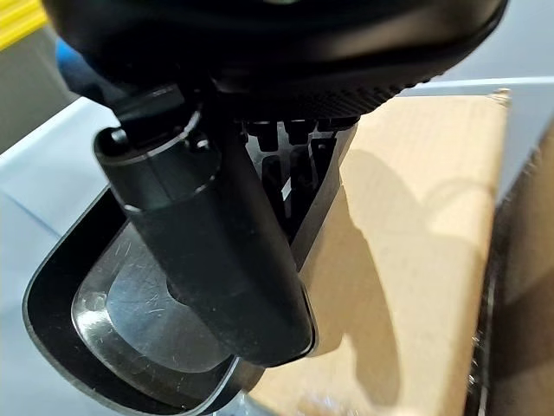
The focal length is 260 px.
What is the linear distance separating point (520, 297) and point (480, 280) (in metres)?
0.034

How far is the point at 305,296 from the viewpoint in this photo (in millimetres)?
93

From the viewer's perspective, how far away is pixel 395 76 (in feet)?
0.160

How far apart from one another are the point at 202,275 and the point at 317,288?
0.294 feet

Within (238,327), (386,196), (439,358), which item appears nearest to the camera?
(238,327)

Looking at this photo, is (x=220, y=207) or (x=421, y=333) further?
(x=421, y=333)

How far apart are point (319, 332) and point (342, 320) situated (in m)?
0.012

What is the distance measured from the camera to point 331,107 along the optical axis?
0.061 metres

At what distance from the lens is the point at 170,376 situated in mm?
161

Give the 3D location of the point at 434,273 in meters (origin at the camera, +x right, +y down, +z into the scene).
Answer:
(0.078, 0.028, 0.128)

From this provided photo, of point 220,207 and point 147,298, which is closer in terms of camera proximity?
point 220,207

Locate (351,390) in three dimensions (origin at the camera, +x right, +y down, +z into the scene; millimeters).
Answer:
(31, 74, 110)

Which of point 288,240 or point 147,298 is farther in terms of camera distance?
point 147,298

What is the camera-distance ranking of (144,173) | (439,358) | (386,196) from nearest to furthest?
(144,173), (439,358), (386,196)

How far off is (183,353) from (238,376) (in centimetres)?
6.9

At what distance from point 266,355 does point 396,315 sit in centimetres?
6.8

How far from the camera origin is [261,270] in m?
0.067

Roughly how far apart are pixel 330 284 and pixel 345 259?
17mm

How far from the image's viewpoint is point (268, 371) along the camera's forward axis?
0.394 feet

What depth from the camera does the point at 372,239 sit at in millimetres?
146

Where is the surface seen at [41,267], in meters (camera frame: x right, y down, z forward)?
(-0.183, 0.041, 0.202)

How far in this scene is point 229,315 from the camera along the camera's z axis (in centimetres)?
7.0

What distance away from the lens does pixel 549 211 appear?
99 millimetres
